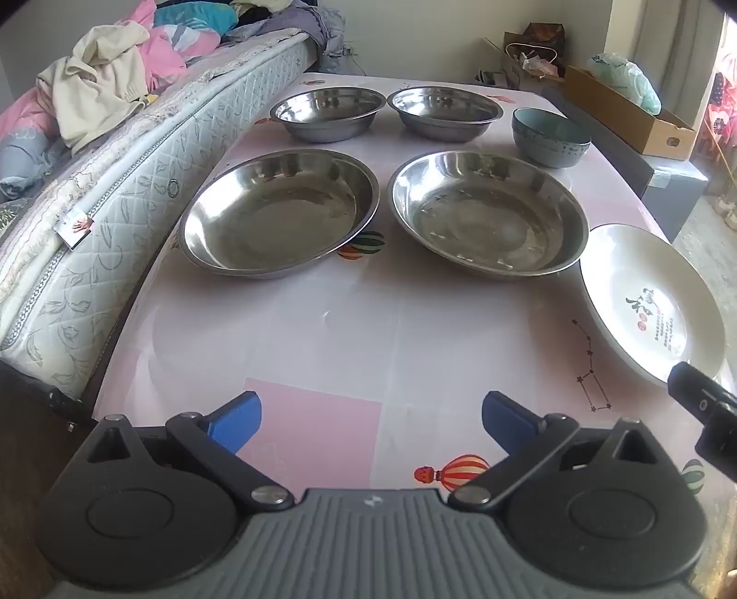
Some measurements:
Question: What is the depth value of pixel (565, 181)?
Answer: Roughly 377mm.

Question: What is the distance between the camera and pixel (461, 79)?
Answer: Maybe 1610mm.

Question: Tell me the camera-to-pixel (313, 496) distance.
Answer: That's 61mm.

